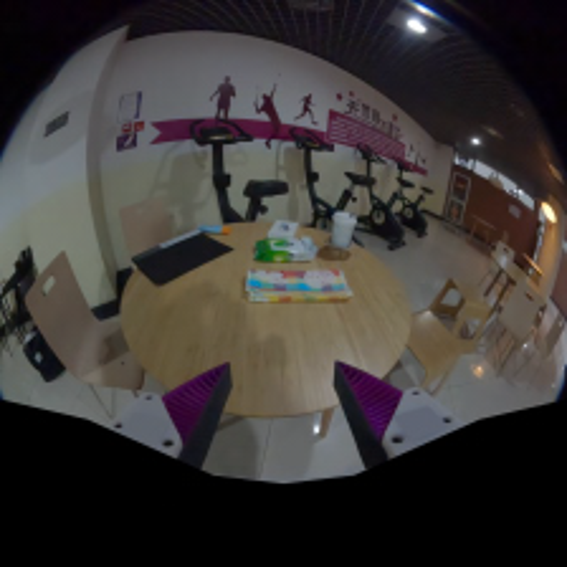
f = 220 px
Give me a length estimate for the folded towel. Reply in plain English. Around 0.285 metres long.
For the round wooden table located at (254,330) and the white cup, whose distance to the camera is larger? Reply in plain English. The white cup, by depth.
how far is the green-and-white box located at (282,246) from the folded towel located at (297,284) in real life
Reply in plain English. approx 0.193 metres
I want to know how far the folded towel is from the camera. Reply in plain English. It's about 0.607 metres away.
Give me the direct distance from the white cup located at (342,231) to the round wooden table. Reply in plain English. Looks like 0.492 metres.
